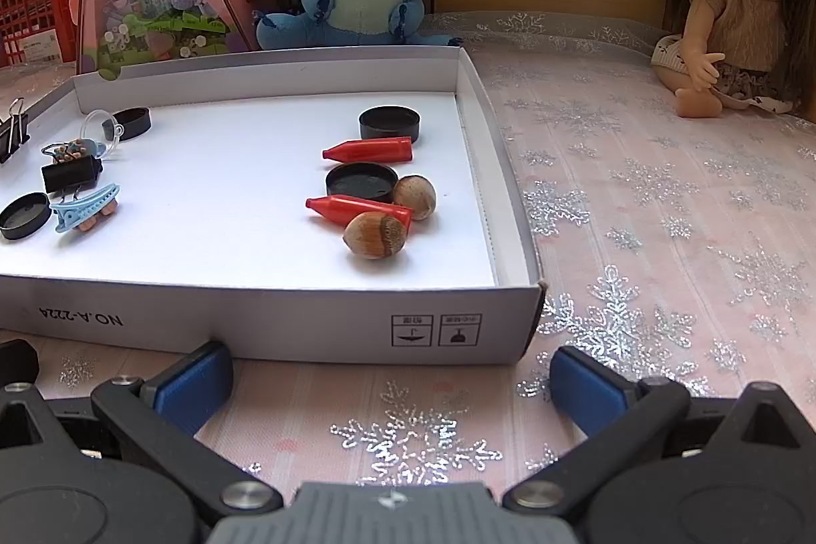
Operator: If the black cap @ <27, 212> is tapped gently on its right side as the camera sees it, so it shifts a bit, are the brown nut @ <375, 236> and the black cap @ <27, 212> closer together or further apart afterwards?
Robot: further apart
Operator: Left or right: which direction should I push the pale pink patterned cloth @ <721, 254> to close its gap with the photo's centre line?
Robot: left
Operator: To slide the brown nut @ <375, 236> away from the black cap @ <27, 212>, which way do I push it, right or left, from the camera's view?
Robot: right
